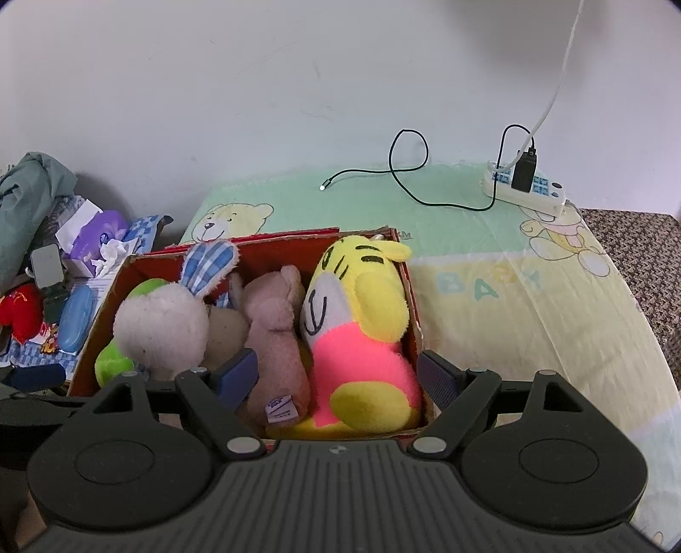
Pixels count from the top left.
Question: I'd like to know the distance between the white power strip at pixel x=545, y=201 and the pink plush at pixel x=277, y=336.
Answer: Just about 20.6in.

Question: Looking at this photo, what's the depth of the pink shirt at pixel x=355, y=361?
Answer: Roughly 7.9in from the viewpoint.

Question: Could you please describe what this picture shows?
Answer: A black gripper faces an open box of stuffed toys on a pastel, bear-printed cloth, with a power strip and cable behind it and assorted clutter to the left.

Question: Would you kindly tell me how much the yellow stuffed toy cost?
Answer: I'm sorry, but the photo can't show what the yellow stuffed toy cost.

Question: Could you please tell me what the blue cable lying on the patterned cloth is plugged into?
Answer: The cable on the cloth is actually black, and it runs to a black plug in the white power strip.

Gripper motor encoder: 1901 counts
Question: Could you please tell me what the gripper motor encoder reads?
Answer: The gripper motor encoder reads 1901 counts.

